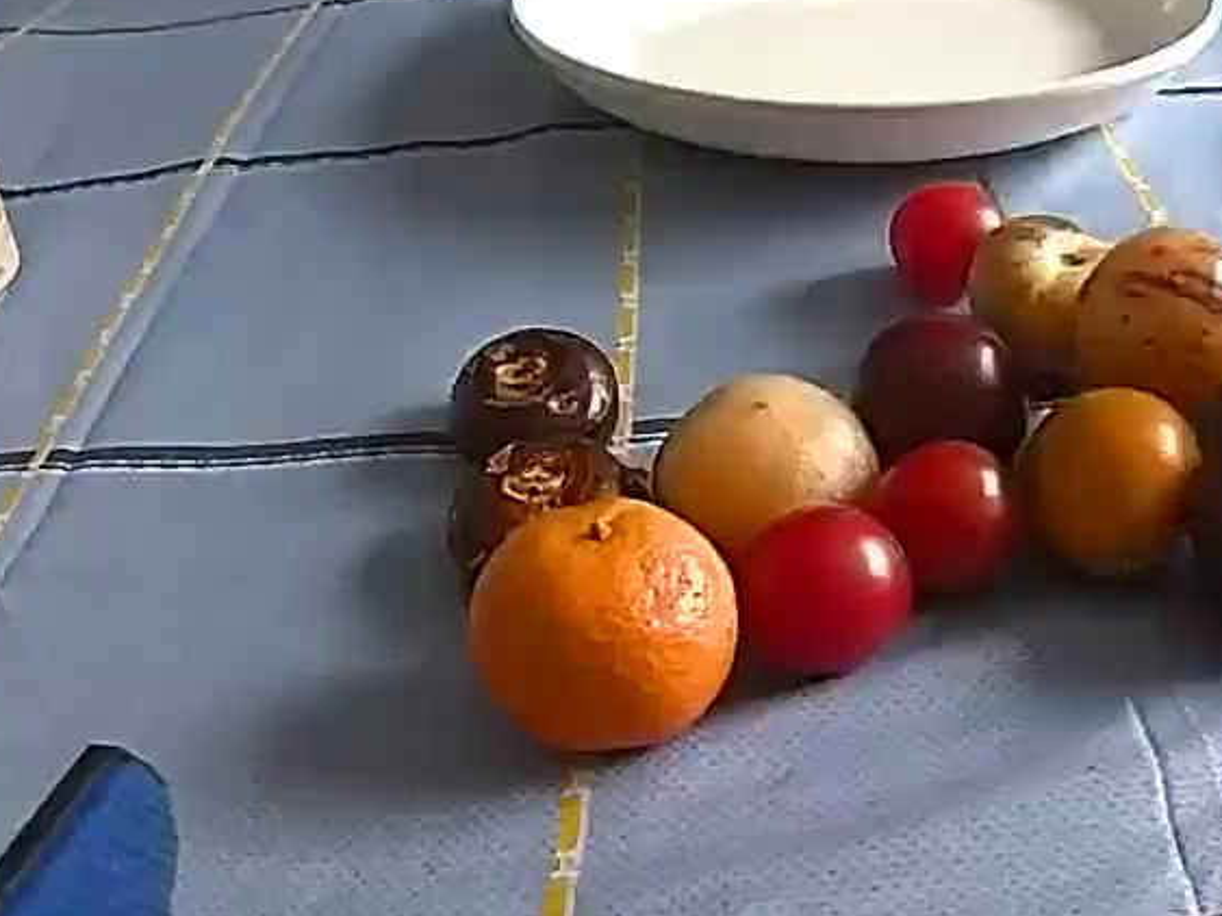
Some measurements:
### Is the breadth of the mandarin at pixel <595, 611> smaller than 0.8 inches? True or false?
False.

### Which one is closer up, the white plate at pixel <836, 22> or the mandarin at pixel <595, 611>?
The mandarin.

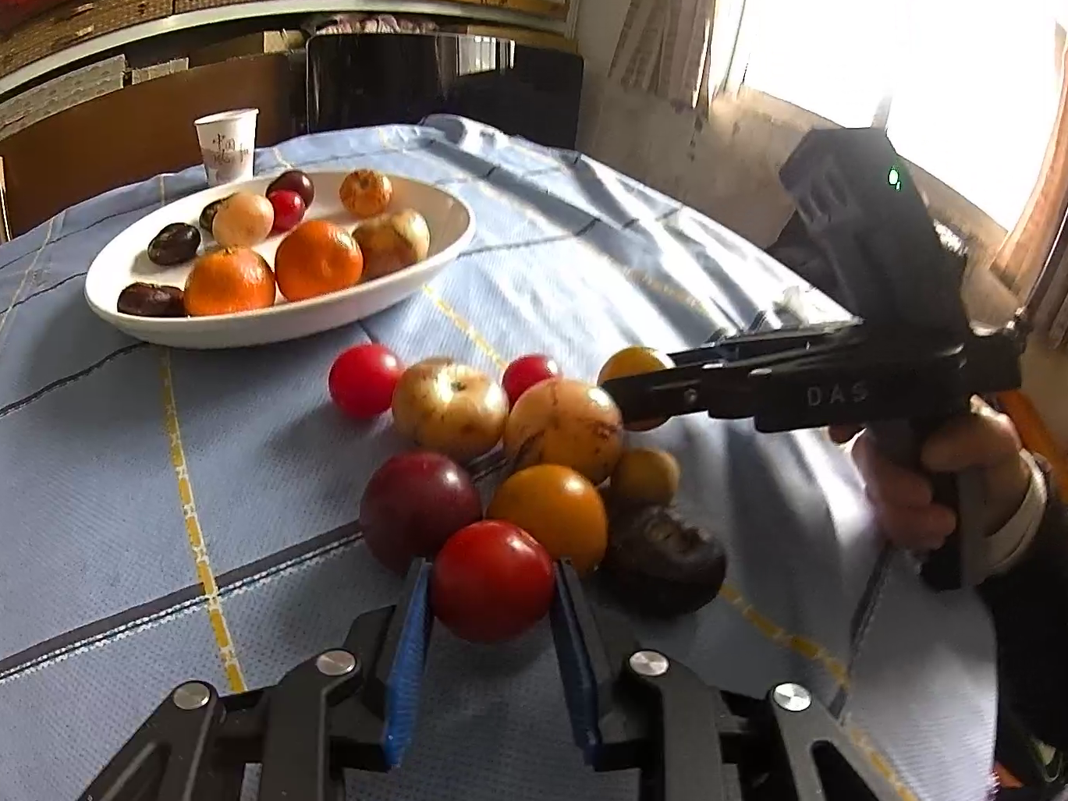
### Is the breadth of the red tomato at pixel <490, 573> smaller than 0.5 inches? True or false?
False.

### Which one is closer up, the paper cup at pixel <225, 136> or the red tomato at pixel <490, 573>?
The red tomato.

